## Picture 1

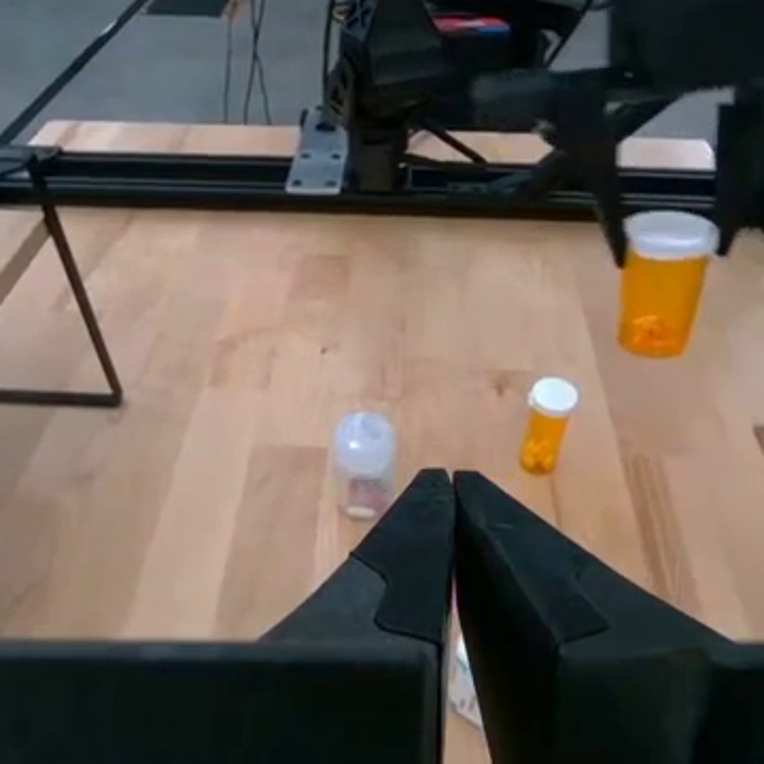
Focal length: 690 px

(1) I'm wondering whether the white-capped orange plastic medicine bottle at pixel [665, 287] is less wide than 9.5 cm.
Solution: Yes
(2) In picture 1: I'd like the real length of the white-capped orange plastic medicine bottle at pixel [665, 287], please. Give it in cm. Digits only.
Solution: 7.8
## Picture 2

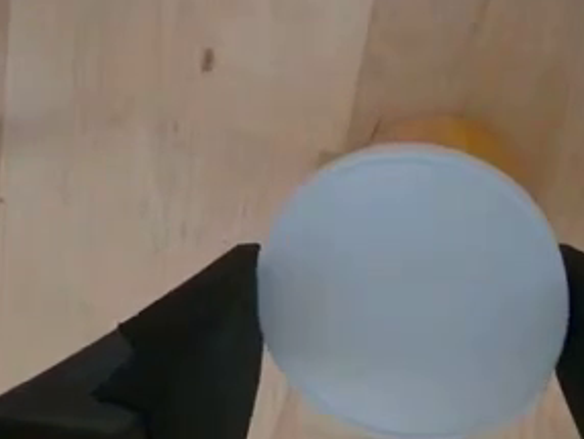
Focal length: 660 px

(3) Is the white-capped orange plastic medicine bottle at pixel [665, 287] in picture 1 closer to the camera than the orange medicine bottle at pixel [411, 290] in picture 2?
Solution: No
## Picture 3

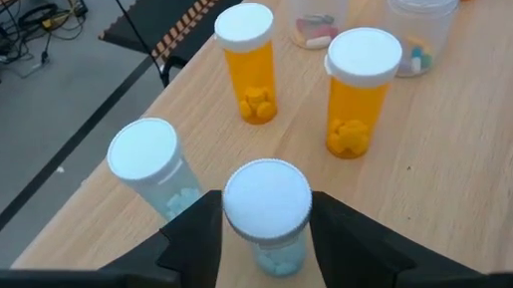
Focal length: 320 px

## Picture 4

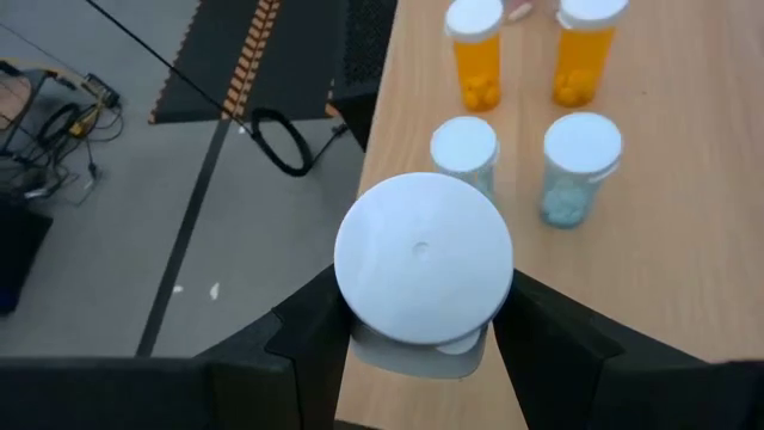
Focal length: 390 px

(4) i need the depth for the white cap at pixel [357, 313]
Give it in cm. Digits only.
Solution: 7.9
